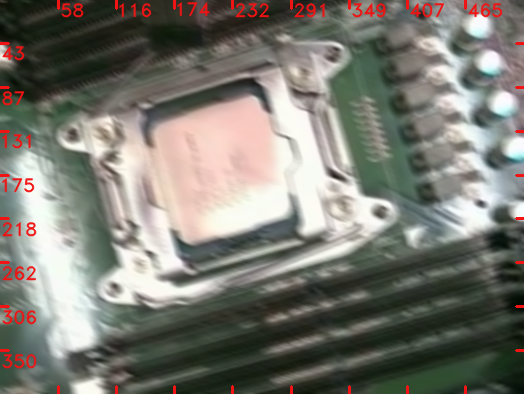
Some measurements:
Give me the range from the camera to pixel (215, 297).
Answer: 0.189 m
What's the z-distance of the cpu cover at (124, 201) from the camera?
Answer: 0.189 m
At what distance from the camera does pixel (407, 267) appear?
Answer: 0.190 m
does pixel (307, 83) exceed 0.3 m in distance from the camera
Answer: no
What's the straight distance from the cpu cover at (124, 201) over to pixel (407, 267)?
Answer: 0.096 m
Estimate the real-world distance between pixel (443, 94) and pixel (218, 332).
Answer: 0.109 m
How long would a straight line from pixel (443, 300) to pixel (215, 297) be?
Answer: 0.075 m
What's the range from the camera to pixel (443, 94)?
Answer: 0.197 m
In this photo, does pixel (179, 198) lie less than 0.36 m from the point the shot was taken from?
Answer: yes
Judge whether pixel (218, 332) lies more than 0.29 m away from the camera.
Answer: no
